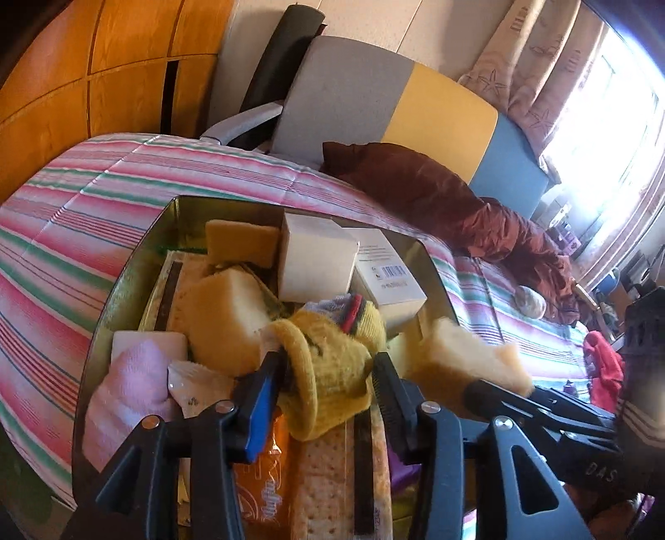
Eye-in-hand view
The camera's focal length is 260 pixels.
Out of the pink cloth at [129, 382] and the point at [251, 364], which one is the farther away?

The point at [251, 364]

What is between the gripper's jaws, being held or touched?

A yellow knitted item

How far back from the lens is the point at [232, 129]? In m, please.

0.500 m

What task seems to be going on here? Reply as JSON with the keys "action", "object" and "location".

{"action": "picking up or placing", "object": "yellow knitted item", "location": "tray of assorted items on a bed"}

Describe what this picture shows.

A robotic gripper reaches over a tray of assorted items, including small boxes, sponge-like pieces, packets and a yellow knitted item, on a bed with a striped cover.

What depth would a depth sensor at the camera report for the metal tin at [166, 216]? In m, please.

0.193 m

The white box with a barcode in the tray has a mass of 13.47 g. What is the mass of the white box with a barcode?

The white box with a barcode has a mass of 13.47 g.

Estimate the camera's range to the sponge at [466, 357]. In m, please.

0.122 m

